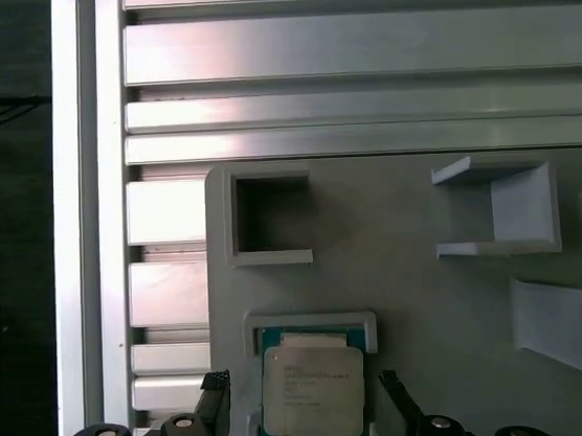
In this image, is the point at x=101, y=352 over 10 inches away from the camera?
A) Yes
B) No
B) No

Tell me how far into the scene the point at x=387, y=168 sits, measured from the camera.
A) 13.5 inches
B) 7.8 inches
B) 7.8 inches

Any idea how far the point at x=460, y=186 is from the cpu at x=311, y=391?
A) 7.1 inches
B) 2.9 inches
C) 1.9 inches
D) 4.6 inches
D) 4.6 inches

How far is the cpu at x=311, y=391 from where the picture was taken?
A) 14.2 inches
B) 6.9 inches
B) 6.9 inches

Depth to the point at x=460, y=186, please.
A) 5.2 inches
B) 11.7 inches
C) 17.4 inches
D) 7.8 inches
D) 7.8 inches

